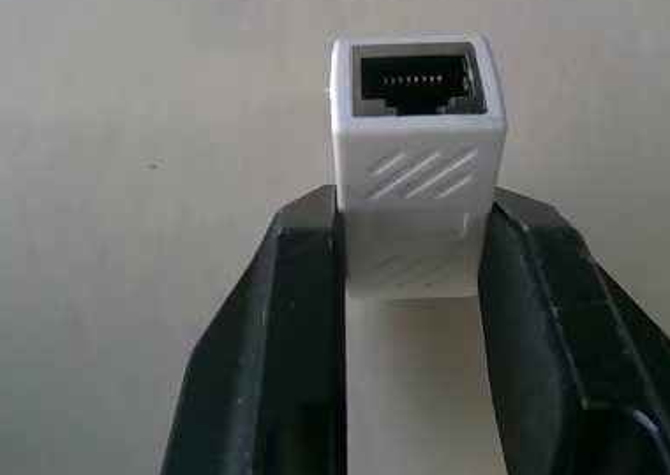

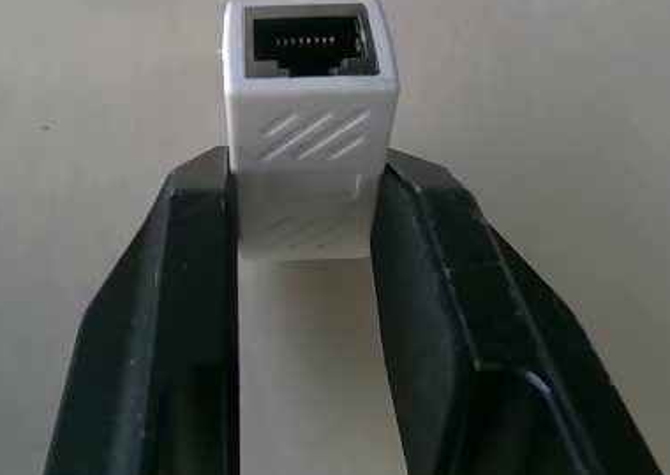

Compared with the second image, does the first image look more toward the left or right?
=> Left
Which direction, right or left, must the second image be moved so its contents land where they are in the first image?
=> Right
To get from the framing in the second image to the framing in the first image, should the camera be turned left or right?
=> Left
